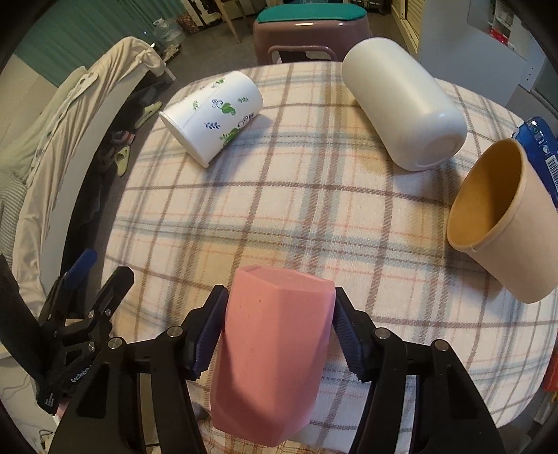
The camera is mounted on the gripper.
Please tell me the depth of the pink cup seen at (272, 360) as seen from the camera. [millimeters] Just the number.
79
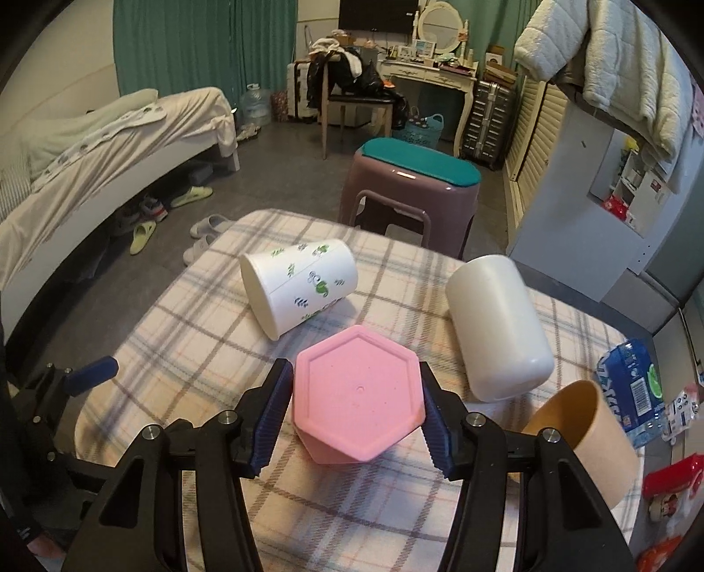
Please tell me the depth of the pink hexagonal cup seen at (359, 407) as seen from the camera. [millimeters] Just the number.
89
